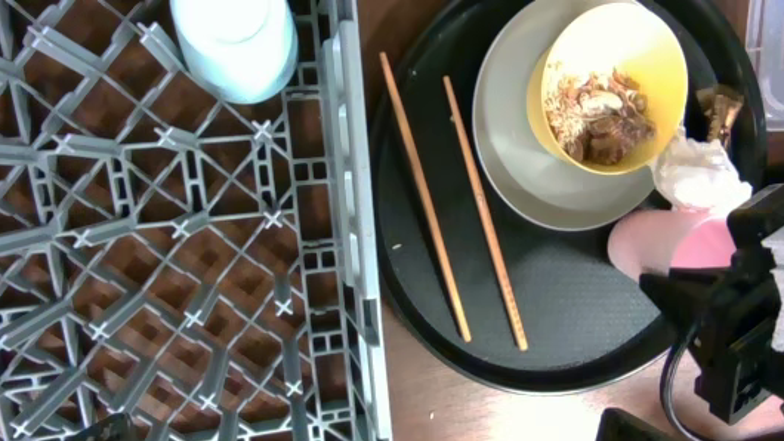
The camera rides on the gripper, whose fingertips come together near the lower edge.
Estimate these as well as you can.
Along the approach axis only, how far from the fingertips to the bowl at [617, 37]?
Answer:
0.338 m.
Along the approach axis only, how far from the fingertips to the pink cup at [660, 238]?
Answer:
0.266 m.
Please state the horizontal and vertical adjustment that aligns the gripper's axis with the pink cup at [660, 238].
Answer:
0.220 m right, 0.068 m down.
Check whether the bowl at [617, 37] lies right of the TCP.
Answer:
Yes.
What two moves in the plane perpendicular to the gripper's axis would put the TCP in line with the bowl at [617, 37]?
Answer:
0.190 m right, 0.070 m up.
